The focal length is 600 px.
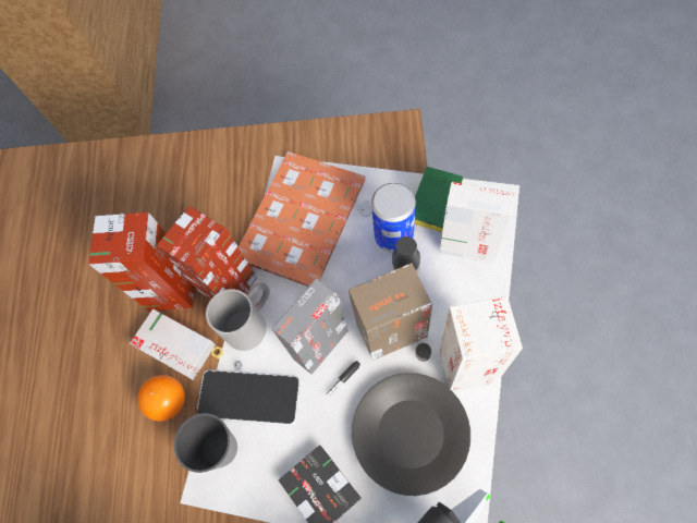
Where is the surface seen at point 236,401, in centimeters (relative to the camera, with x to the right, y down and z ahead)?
(-17.0, 21.3, 90.6)

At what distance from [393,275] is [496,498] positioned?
37.57 inches

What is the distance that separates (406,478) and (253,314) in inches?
12.62

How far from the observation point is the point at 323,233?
3.275 feet

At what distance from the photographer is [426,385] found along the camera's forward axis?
0.884 m

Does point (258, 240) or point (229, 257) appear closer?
point (229, 257)

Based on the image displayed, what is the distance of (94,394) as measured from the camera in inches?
36.90

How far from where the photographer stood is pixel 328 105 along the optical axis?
6.560ft

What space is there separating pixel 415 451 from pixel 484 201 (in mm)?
371

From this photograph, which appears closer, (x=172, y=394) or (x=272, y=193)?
(x=172, y=394)

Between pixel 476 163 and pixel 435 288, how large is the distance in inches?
39.65

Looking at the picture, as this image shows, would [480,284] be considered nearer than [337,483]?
No

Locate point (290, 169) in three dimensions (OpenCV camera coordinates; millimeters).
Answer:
(-103, -163, 1052)

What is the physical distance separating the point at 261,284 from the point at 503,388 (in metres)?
0.934

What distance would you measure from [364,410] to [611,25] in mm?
1772

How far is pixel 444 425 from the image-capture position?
87.1cm

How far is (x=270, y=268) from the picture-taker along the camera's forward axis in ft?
3.221

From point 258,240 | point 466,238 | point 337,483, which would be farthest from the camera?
point 258,240

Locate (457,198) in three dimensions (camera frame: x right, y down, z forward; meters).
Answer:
(0.151, -0.087, 0.824)

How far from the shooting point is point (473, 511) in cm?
70.7

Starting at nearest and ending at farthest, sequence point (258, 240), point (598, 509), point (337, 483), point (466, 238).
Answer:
point (337, 483)
point (466, 238)
point (258, 240)
point (598, 509)

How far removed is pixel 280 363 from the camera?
932 millimetres

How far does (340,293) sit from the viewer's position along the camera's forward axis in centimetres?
96.8
